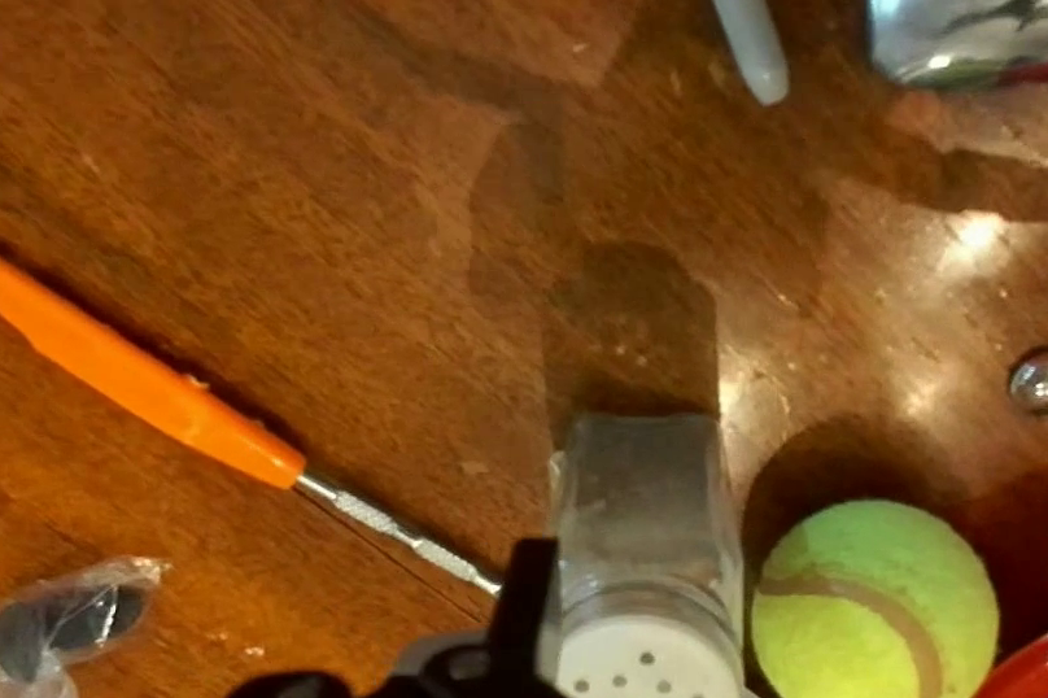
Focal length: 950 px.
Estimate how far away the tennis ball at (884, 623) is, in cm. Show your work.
Physical size ~ 6.0 cm
Edge pixels: (757, 587), (992, 654)
Size in the image = sqrt((992 - 757)**2 + (654 - 587)**2) = 244 px
Depth = focal length * physical size / size in the image = 950 * 6.0 / 244 = 23.4 cm
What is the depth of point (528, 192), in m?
0.24
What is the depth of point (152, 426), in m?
0.26
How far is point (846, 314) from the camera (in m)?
0.26
